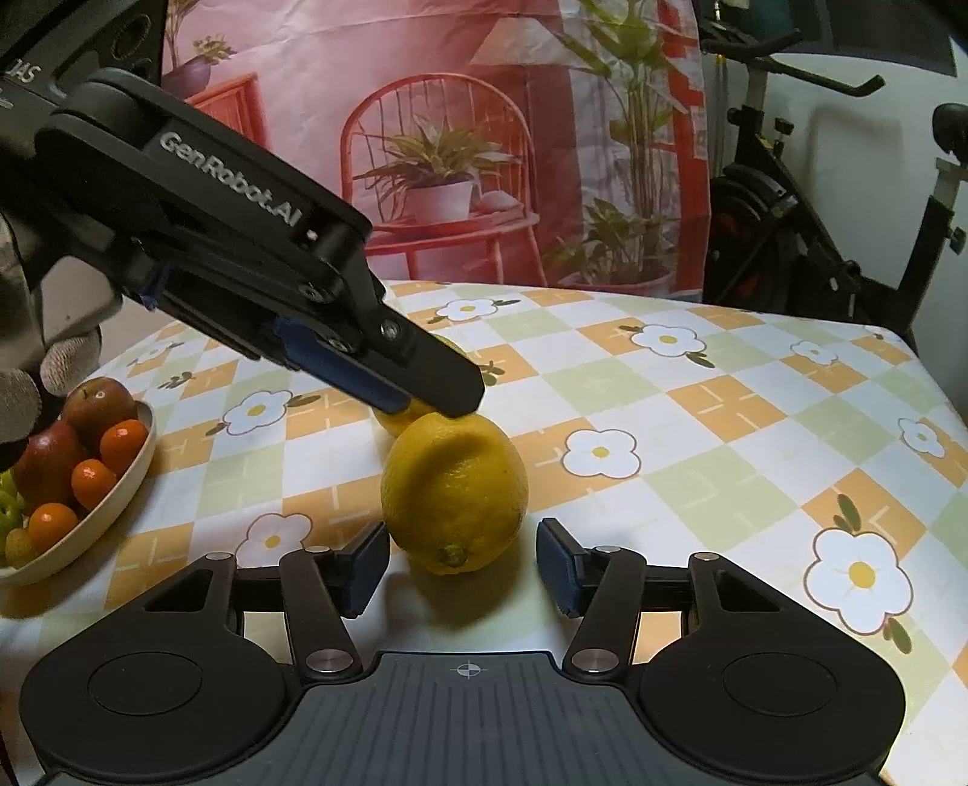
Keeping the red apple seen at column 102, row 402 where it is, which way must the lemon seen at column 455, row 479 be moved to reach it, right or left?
left
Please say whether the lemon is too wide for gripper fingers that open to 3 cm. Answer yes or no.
Yes
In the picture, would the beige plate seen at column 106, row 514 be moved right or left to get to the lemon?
right
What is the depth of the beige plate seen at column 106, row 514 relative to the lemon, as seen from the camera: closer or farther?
farther
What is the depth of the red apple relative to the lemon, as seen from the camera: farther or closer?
farther
